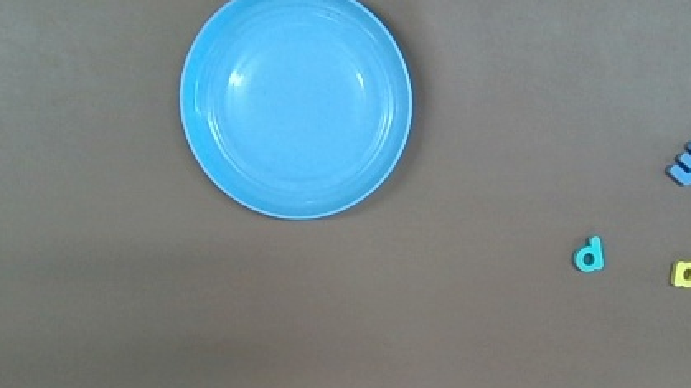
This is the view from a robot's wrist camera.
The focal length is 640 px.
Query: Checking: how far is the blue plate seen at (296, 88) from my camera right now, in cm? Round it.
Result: 56 centimeters
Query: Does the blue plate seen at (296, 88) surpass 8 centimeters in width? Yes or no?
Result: yes
